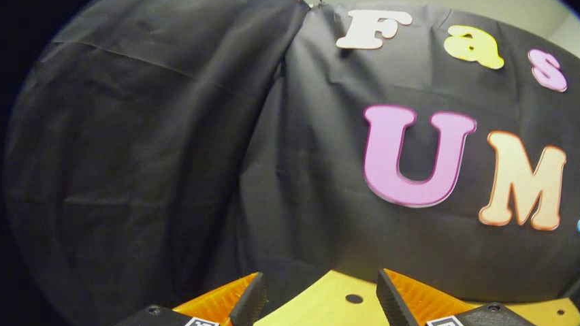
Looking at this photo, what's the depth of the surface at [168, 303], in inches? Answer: About 18.3 inches from the camera.
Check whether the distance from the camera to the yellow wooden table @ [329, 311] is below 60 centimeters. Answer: yes
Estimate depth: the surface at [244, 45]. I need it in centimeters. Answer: Maybe 63.3 centimeters.
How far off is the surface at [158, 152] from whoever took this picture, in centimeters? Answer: The camera is 48.4 centimeters from the surface at [158, 152].
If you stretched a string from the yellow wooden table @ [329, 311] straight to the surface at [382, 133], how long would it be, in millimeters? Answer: Looks like 563 millimeters.
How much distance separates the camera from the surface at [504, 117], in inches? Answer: Around 15.0 inches.
